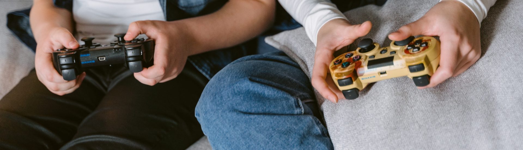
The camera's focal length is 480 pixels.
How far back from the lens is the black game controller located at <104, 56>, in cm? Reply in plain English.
In camera coordinates, the black game controller located at <104, 56> has a depth of 72.5 centimeters.
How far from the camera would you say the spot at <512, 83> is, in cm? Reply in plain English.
The photo places the spot at <512, 83> at a depth of 60.4 centimeters.
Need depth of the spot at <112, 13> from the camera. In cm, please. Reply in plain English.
Along the camera's viewing axis, the spot at <112, 13> is 91.4 centimeters out.
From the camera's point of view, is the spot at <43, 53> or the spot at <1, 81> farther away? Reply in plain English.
Of the spot at <1, 81> and the spot at <43, 53>, the one farther from the camera is the spot at <1, 81>.
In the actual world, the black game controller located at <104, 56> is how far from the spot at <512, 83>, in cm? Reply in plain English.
Measured point to point, the black game controller located at <104, 56> and the spot at <512, 83> are 57.3 centimeters apart.
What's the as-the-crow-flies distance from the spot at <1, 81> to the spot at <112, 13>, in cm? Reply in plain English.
The spot at <1, 81> and the spot at <112, 13> sit about 30.8 centimeters from each other.
